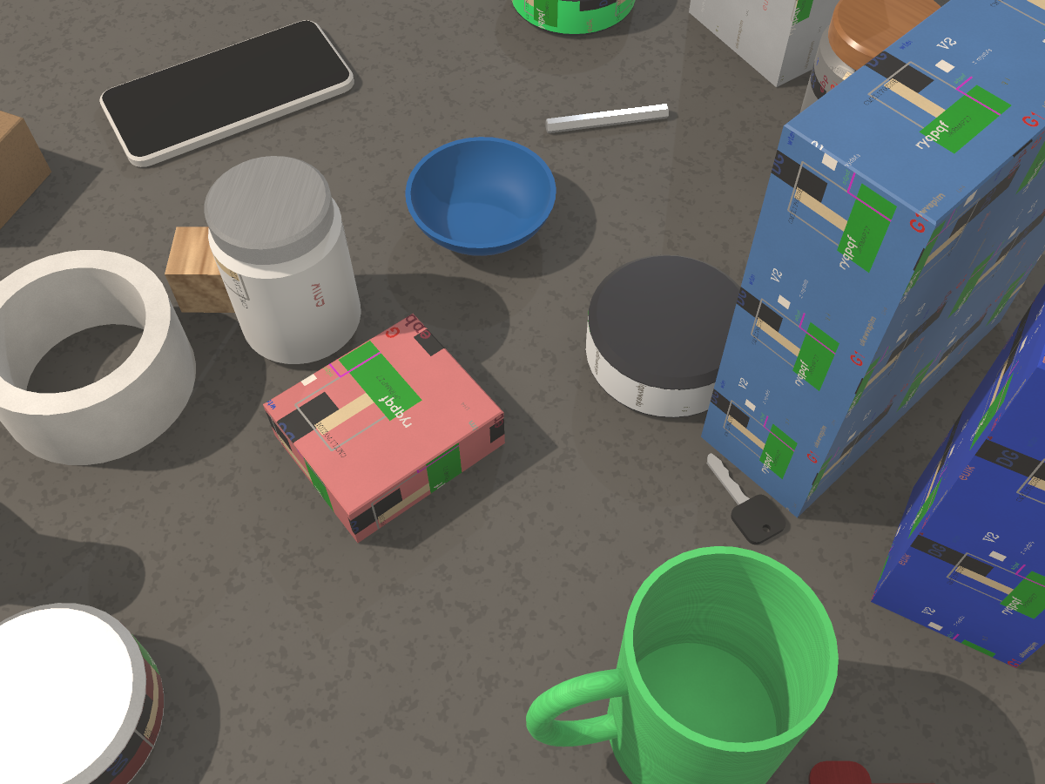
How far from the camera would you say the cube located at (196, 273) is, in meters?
~0.559m
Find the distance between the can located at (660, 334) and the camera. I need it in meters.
~0.534m
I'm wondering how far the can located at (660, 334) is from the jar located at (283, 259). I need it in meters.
~0.187m
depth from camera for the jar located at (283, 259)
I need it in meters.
~0.495m
